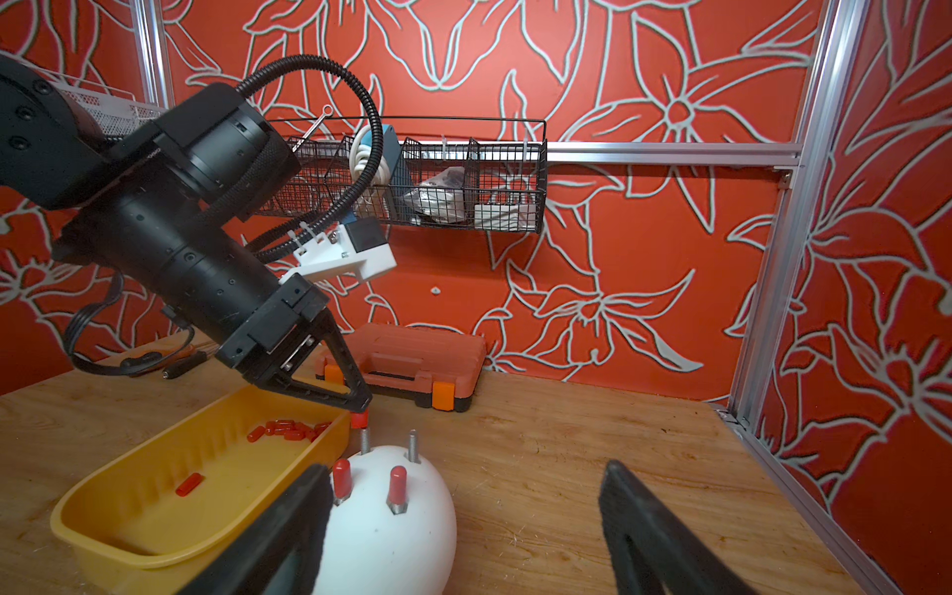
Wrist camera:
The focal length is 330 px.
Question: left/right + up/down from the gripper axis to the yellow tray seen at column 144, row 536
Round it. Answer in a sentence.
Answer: The in-plane displacement from the gripper axis to the yellow tray seen at column 144, row 536 amounts to 12 inches left and 10 inches down.

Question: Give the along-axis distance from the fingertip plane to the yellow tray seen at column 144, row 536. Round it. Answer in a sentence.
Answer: Measured along the approach axis, the fingertips are short of the yellow tray seen at column 144, row 536 by 5 inches.

